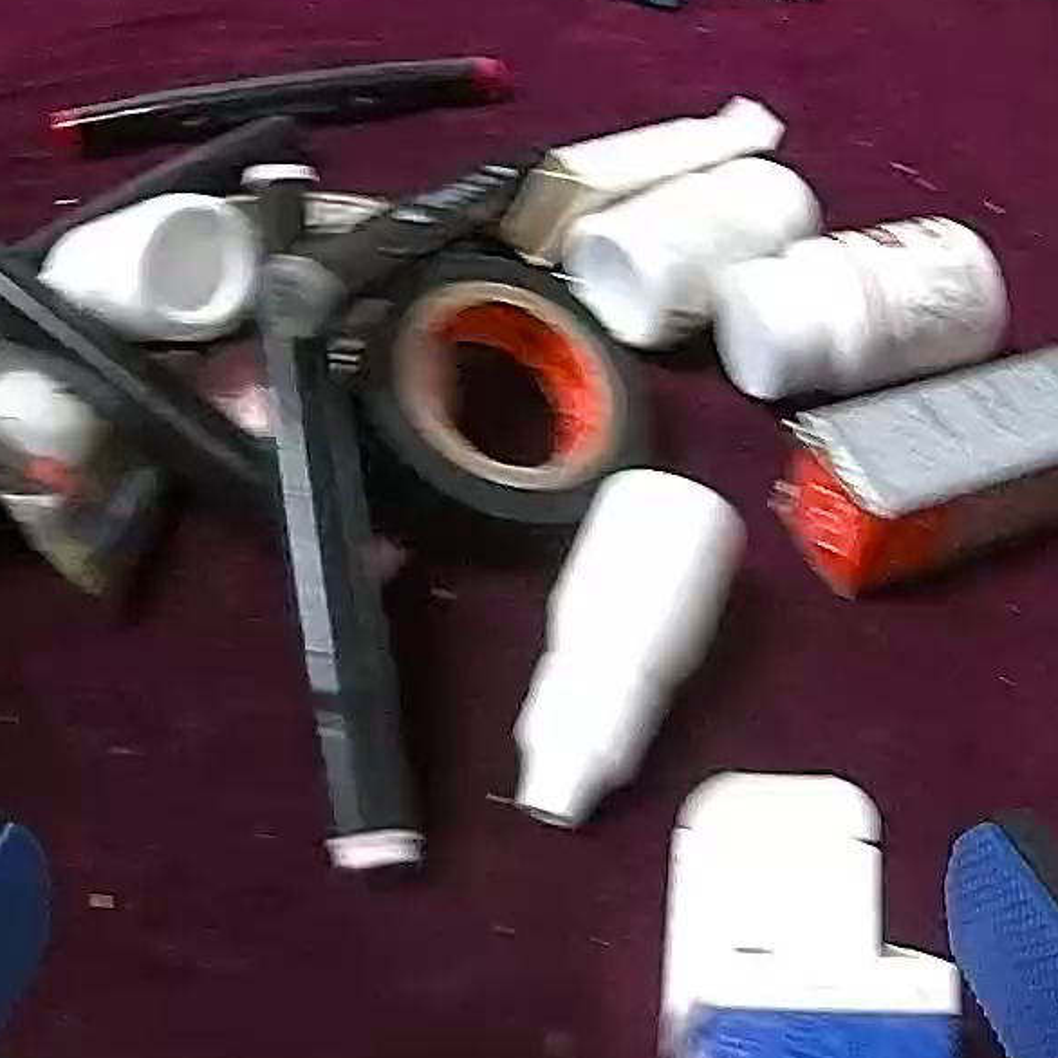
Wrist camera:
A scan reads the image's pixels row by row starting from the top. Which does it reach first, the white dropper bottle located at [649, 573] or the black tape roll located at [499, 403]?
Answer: the black tape roll
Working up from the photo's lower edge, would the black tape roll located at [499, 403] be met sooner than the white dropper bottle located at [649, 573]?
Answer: no
